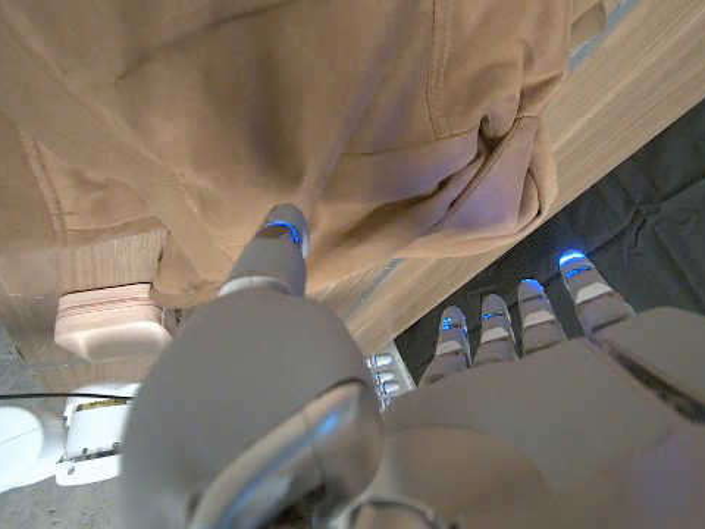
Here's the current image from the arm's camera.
Question: Estimate how far from the lens the jacket at pixel column 294, row 119 is.
Answer: 172mm

Question: What distance separates the surface at column 99, row 37 from the surface at column 315, row 157?
Answer: 97mm

Question: Check which of the surface at column 99, row 37 and the surface at column 519, row 113 is farther from the camera.
Answer: the surface at column 519, row 113

Question: What's the range from the camera to the surface at column 642, row 41?
Answer: 297mm

Question: depth from camera for the surface at column 315, row 157
Answer: 175mm

Question: What depth would a depth sensor at the camera report for the surface at column 696, row 232?
Answer: 449mm

Question: How distant is the jacket at pixel column 294, row 119 from the surface at column 536, row 28?
Answer: 151mm

Question: How far is the surface at column 470, row 77 from where the picture was taken?
Answer: 187mm

